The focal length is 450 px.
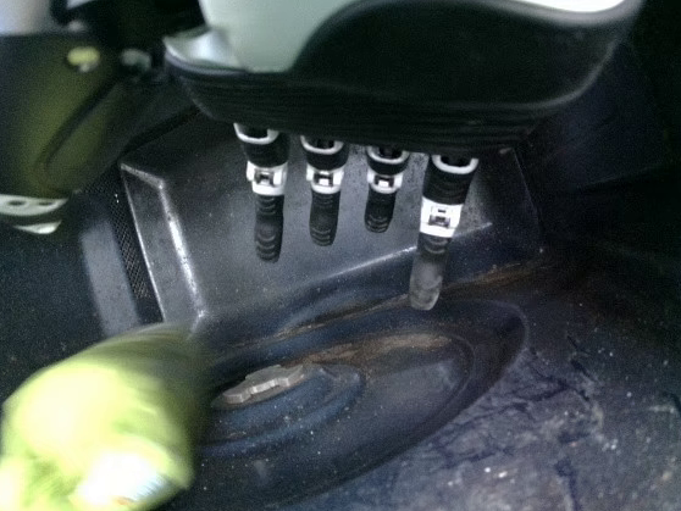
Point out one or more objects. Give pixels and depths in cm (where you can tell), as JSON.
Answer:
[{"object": "biscuit packet", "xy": [101, 438]}, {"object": "oven floor", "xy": [625, 457], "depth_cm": 6.2}]

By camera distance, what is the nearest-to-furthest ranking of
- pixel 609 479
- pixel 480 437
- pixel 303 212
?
pixel 609 479, pixel 480 437, pixel 303 212

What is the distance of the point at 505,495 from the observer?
6.8cm

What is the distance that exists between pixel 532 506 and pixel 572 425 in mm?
25

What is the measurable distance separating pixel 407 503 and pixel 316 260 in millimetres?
223

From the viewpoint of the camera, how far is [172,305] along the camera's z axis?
29.9cm

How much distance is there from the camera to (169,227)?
306mm

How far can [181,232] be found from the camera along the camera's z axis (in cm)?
30.6

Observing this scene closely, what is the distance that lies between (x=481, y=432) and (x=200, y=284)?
248mm

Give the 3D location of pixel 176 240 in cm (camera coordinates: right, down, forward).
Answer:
(-11.7, -1.0, 30.6)

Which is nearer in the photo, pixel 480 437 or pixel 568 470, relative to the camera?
pixel 568 470

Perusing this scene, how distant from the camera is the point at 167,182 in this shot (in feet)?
1.005

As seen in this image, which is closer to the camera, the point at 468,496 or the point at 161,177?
the point at 468,496

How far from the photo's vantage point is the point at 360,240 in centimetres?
29.1

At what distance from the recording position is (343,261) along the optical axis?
0.293 meters

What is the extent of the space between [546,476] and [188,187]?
0.291 metres

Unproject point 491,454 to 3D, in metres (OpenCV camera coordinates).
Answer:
(0.031, 0.041, 0.084)

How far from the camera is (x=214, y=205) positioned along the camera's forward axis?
0.305 m
